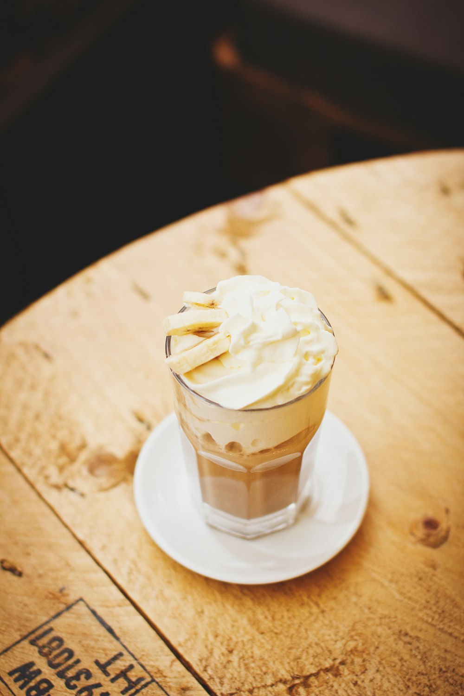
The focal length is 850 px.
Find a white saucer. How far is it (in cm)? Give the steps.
Position in the image: (263, 551)
Endpoints: (140, 512), (365, 507)
Span in pixels = sqrt((365 - 140)^2 + (512 - 507)^2) = 225 px
Physical span ≈ 13.3 cm
Distance = focal length * physical span / span in pixels = 850 * 13.3 / 225 = 50.2 cm
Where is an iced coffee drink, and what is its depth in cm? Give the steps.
Position in the image: (249, 399)
Endpoints: (249, 275), (249, 537)
Span in pixels = 537 - 275 = 262 px
Physical span ≈ 13.8 cm
Distance = focal length * physical span / span in pixels = 850 * 13.8 / 262 = 44.8 cm
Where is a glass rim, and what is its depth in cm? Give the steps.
Position in the image: (247, 410)
Endpoints: (169, 368), (322, 383)
Span in pixels = sqrt((322 - 169)^2 + (383 - 368)^2) = 154 px
Physical span ≈ 7.9 cm
Distance = focal length * physical span / span in pixels = 850 * 7.9 / 154 = 43.6 cm
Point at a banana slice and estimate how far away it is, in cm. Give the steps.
Position in the image: (199, 353)
Endpoints: (170, 367), (229, 338)
Span in pixels = sqrt((229 - 170)^2 + (367 - 338)^2) = 66 px
Physical span ≈ 3.4 cm
Distance = focal length * physical span / span in pixels = 850 * 3.4 / 66 = 43.8 cm
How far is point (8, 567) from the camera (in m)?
0.488
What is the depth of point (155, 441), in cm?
53.8
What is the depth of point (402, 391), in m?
0.573
